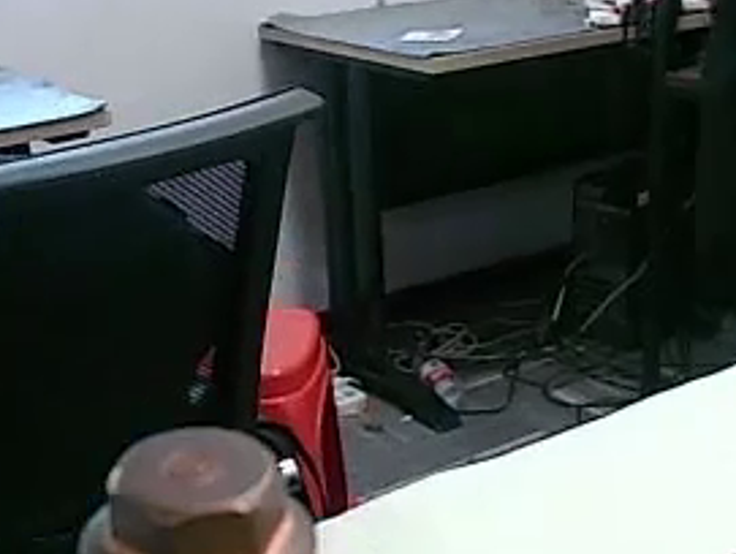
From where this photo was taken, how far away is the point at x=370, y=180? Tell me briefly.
The distance from the camera to the point at x=370, y=180 is 2.654 m.
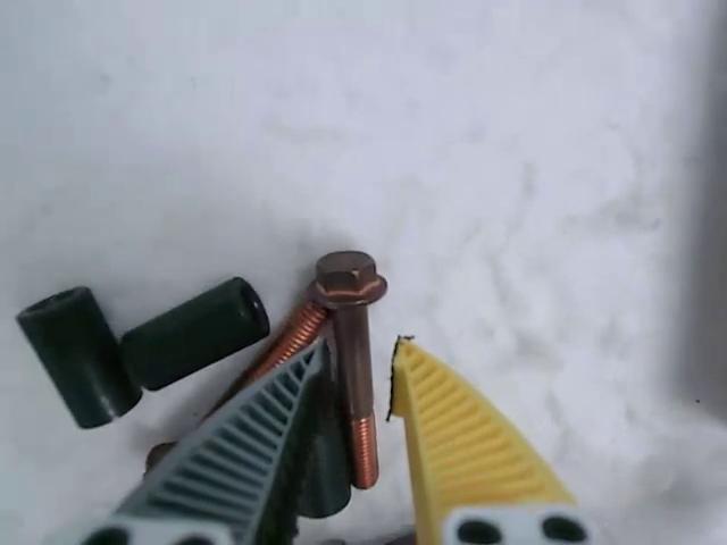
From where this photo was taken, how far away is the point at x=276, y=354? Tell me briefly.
The distance from the camera to the point at x=276, y=354 is 0.143 m.
